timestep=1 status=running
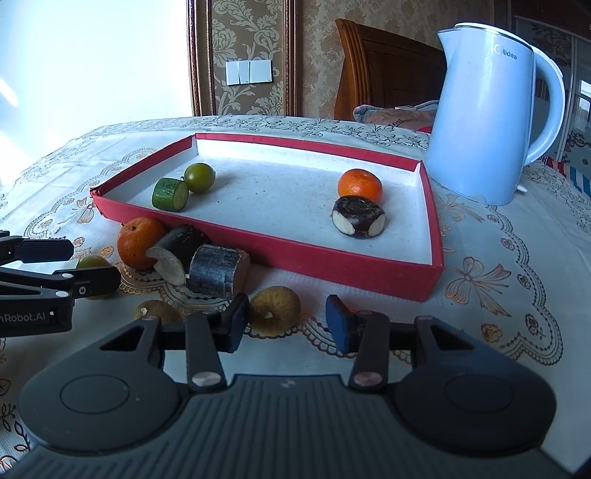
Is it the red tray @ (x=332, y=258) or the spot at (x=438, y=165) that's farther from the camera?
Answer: the spot at (x=438, y=165)
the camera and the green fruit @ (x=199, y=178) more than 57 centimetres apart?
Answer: no
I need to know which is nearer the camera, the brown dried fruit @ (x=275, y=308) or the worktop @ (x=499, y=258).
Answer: the brown dried fruit
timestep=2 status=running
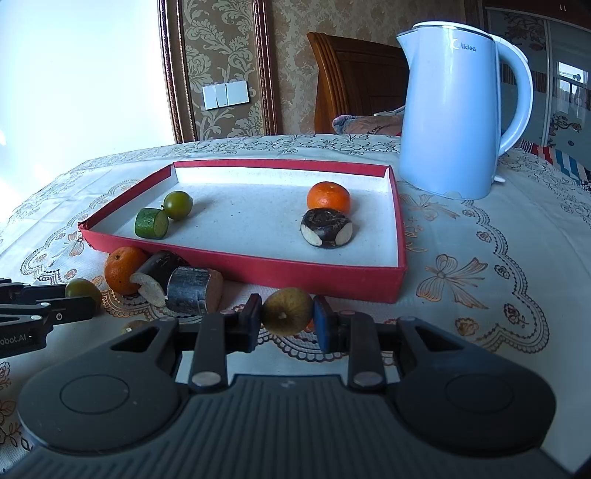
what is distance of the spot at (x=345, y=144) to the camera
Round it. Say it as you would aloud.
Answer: fifty-three centimetres
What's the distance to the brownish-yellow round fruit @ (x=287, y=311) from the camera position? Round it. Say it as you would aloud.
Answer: thirteen centimetres
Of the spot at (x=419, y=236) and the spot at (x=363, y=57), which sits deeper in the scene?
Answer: the spot at (x=363, y=57)
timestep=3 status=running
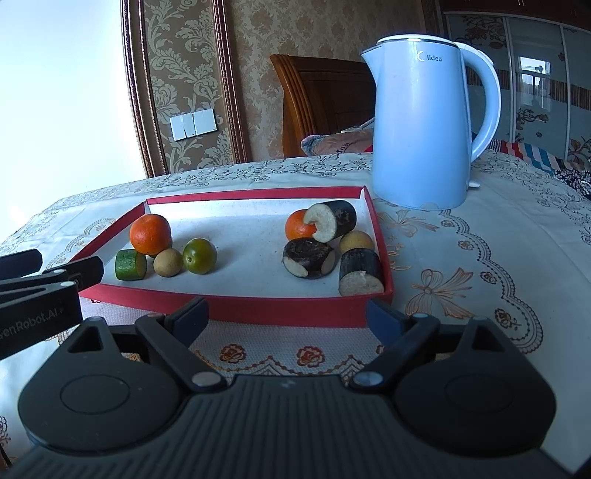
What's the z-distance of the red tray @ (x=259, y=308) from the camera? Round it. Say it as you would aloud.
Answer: eighteen centimetres
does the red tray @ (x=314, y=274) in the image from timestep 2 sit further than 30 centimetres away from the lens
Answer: no
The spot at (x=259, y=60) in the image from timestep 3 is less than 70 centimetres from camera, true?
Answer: no
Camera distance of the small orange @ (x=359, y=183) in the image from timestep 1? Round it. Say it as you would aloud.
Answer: twenty-four centimetres
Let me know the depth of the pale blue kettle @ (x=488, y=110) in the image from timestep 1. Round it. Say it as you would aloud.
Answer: twenty-four centimetres
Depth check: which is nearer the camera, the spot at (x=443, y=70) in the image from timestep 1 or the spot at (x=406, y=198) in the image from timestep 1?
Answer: the spot at (x=406, y=198) in the image from timestep 1
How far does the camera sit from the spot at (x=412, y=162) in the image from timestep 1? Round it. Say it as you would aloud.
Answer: twenty-nine centimetres
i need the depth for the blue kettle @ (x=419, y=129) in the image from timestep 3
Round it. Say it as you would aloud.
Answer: thirty centimetres
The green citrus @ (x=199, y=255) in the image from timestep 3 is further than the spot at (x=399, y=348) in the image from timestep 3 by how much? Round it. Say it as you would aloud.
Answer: eighteen centimetres
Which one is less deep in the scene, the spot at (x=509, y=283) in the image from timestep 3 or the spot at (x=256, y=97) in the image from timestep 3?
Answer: the spot at (x=509, y=283) in the image from timestep 3
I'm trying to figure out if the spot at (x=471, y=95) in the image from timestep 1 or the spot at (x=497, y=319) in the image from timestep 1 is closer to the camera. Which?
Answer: the spot at (x=497, y=319) in the image from timestep 1
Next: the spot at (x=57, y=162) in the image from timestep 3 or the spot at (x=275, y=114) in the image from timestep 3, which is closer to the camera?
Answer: the spot at (x=57, y=162) in the image from timestep 3
